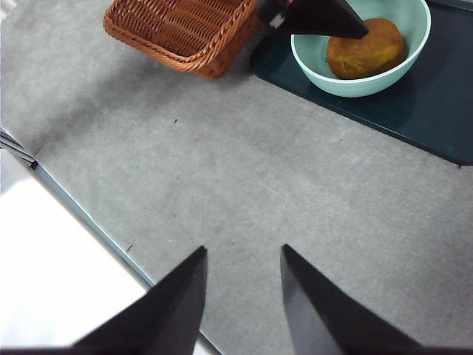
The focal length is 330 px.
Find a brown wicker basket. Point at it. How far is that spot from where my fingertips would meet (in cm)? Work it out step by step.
Where the fingertips would meet: pixel (245, 256), depth ≈ 12.3 cm
Brown wicker basket: pixel (197, 36), depth ≈ 43.8 cm
Forward = object depth - fingertip depth = 43.8 - 12.3 = 31.5 cm
Right of the fingertips ≈ -5.9 cm
Down from the fingertips ≈ -21.3 cm
Straight-line distance = √(forward² + right² + down²) = √(31.5² + (-5.9)² + (-21.3)²) = 38.5 cm
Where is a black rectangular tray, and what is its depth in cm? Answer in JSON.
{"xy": [426, 110], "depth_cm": 31.3}
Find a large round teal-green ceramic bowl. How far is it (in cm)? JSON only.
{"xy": [409, 15], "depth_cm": 31.0}
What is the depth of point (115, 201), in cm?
39.1
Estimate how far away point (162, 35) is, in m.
0.462
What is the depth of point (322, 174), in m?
0.325
